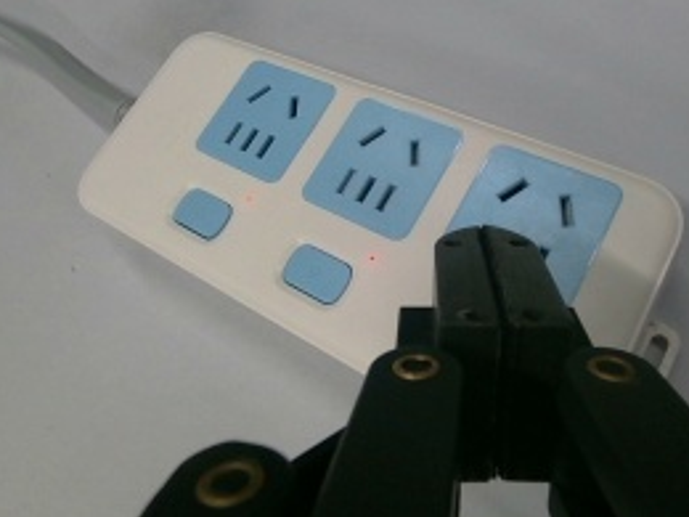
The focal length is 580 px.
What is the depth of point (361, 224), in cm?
14.6
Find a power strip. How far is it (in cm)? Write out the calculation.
Location: (279, 171)
Edges: (333, 357), (419, 101)
Size in pixels = √((419 - 333)² + (357 - 101)²) = 270 px
Real size ≈ 7.1 cm
Depth = focal length × real size / size in pixels = 580 × 7.1 / 270 = 15.3 cm
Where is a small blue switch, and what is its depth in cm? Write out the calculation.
Location: (316, 274)
Edges: (308, 293), (328, 253)
Size in pixels = √((328 - 308)² + (293 - 253)²) = 45 px
Real size ≈ 1.1 cm
Depth = focal length × real size / size in pixels = 580 × 1.1 / 45 = 14.2 cm
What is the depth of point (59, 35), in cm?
25.3
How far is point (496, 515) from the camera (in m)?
0.134
